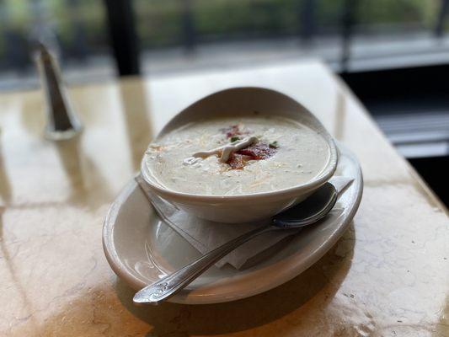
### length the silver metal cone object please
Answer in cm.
12.7

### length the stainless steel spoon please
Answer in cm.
18.7

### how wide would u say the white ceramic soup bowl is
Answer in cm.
13.7

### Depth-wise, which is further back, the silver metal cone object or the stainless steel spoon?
silver metal cone object

